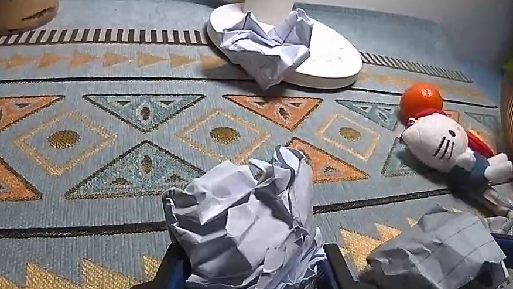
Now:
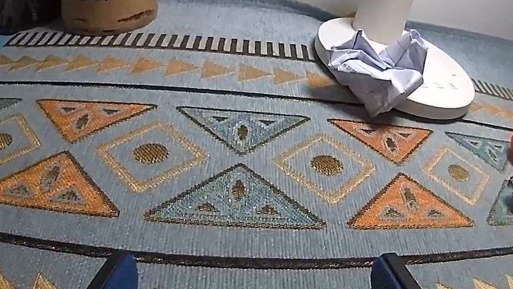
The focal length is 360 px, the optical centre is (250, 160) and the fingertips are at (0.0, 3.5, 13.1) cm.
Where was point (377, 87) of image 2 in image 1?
[266, 63]
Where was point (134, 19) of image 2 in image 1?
[37, 16]
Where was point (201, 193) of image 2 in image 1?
[114, 169]
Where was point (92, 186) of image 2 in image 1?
[14, 174]
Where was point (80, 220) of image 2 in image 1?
[7, 207]
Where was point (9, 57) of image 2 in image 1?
out of view
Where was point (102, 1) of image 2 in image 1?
[7, 1]
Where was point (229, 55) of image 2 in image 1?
[127, 45]
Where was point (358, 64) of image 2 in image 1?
[248, 43]
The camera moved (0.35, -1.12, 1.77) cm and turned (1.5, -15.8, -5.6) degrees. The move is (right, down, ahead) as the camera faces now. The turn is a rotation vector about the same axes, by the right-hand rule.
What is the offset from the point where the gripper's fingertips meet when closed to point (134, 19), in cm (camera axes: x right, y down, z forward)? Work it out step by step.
In image 1: (37, 16)
Lens distortion: too large to triangulate
Depth ≈ 29.1 cm
Right of the camera ≈ -10.4 cm
Down from the camera ≈ -12.5 cm
Offset = (right, down, depth) − fingertips = (-10.4, -12.5, 29.1) − (0.0, 3.5, 13.1) = (-10.4, -16.0, 16.0) cm
If I closed now, would that point be between the fingertips? no
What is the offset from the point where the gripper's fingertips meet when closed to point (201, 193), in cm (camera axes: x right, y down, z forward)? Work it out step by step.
In image 1: (114, 169)
Lens distortion: small
Without the rotation = (114, 169) rotated by (-1.5, 15.8, 5.6) degrees = (218, 170)
Parallax in y = 170 − 193 = -23 px
Pixels from centre = 170 − 160 = 10 px
Depth = (focal length × move down − pixels from centre × move ahead) ÷ parallax = (360 × (-1.12) − 10 × 1.77) ÷ (-23) = (-403.2 − 17.7) ÷ (-23) = -420.9 ÷ (-23) = 18.3 cm
Right of the camera = (x − centre x) × depth ÷ focal length = (201 − 250) × 18.3 ÷ 360 = -2.5 cm
Down from the camera = (y − centre y) × depth ÷ focal length = (193 − 160) × 18.3 ÷ 360 = 1.7 cm
Offset = (right, down, depth) − fingertips = (-2.5, 1.7, 18.3) − (0.0, 3.5, 13.1) = (-2.5, -1.8, 5.2) cm
If I closed now, would that point be between the fingertips? no
